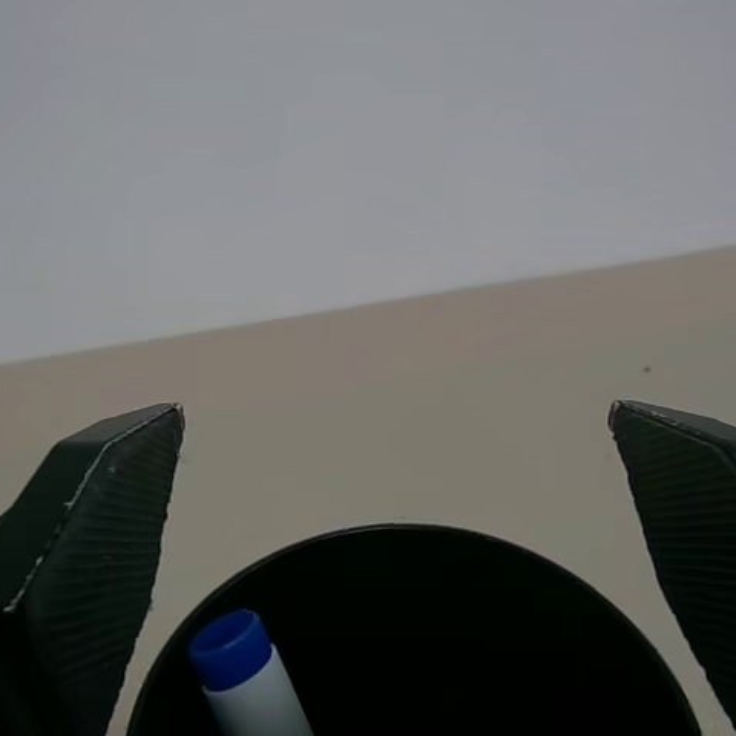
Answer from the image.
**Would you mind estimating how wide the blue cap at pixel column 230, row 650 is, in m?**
0.02

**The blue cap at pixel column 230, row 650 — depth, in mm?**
137

